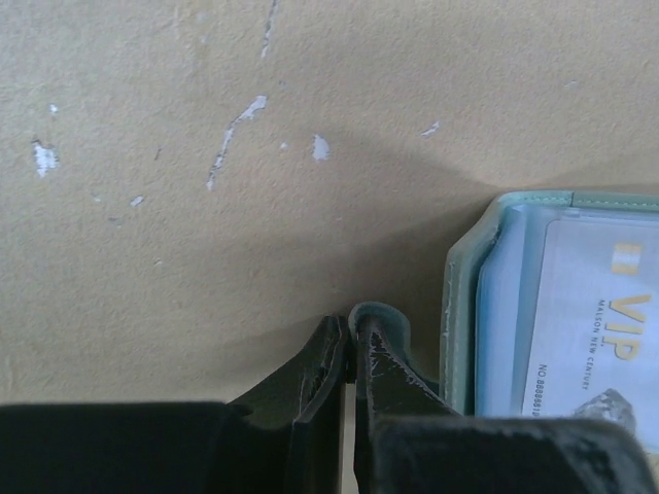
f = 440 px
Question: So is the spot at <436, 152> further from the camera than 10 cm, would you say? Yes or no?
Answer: Yes

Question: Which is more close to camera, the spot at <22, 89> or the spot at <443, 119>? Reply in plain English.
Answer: The spot at <22, 89>, by the look of it.

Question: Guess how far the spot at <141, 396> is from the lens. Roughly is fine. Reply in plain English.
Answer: It's about 14 cm away.

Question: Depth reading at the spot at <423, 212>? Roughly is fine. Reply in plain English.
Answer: Roughly 15 cm from the viewpoint.

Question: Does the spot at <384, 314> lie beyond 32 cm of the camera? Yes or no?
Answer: No

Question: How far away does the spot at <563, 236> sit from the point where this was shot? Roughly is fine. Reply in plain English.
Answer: It's 15 cm away.

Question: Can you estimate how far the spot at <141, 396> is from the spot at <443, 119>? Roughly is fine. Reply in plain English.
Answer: Somewhere around 13 cm.

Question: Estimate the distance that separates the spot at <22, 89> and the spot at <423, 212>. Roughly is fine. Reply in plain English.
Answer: Roughly 11 cm in a straight line.

